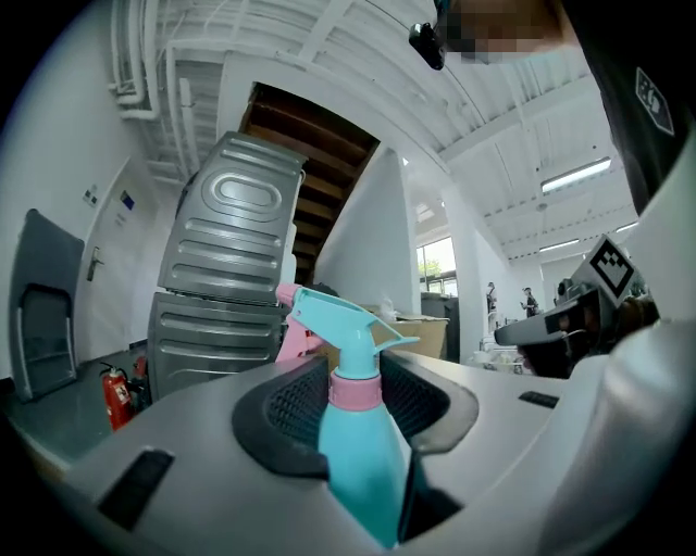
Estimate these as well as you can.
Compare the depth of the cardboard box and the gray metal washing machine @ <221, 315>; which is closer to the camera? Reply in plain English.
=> The nearer one is the gray metal washing machine.
